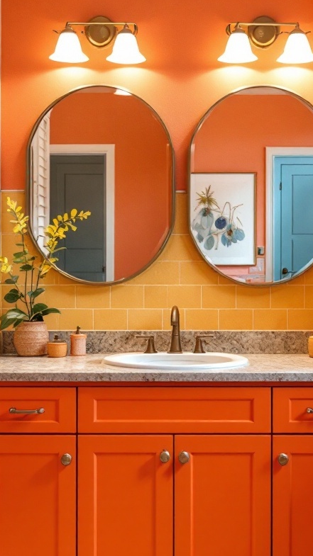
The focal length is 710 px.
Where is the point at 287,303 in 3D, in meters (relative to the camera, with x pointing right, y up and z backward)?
(0.59, -0.12, -3.20)

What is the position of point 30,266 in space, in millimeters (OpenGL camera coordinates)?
(-551, 49, -3120)

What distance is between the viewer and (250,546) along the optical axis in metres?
2.60

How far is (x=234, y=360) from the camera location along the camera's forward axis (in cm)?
284

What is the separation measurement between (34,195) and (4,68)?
1.92ft

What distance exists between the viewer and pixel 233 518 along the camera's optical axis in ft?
8.53

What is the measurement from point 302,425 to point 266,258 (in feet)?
2.80

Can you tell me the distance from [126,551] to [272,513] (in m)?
0.56

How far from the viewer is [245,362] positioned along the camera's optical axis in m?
2.74

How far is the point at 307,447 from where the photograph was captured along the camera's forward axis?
2.61m

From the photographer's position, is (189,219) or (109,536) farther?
(189,219)

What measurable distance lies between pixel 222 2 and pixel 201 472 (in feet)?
6.76

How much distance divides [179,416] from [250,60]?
1.61 metres

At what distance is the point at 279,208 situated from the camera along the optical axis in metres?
3.16

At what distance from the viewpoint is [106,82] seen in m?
3.23

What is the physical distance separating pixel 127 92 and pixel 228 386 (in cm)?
142

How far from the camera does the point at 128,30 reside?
3143mm

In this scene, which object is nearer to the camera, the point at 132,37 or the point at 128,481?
the point at 128,481

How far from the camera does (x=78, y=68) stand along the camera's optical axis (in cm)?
324

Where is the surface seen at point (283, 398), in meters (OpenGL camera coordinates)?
(0.47, -0.45, -2.62)

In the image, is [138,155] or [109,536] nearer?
[109,536]
